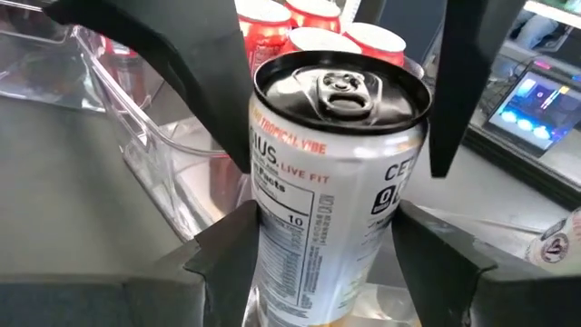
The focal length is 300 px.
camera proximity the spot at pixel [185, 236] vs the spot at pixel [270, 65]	The spot at pixel [270, 65]
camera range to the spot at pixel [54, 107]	28 cm
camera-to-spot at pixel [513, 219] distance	31 cm
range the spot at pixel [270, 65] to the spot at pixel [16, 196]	24 cm
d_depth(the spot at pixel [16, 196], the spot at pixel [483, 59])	14 cm
